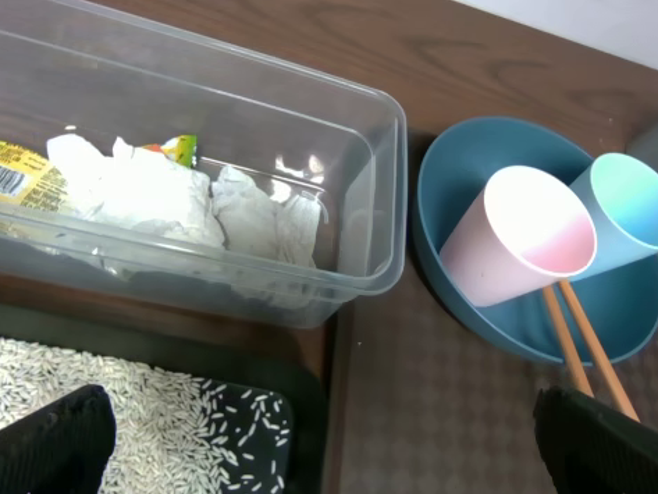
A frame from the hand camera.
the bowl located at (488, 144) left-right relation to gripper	right
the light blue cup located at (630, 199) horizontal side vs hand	right
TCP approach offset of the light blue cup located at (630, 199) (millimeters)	244
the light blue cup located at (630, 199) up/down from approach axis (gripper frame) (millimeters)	41 down
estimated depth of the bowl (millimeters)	376
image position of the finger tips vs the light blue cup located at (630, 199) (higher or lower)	lower
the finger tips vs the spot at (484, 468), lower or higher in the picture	higher
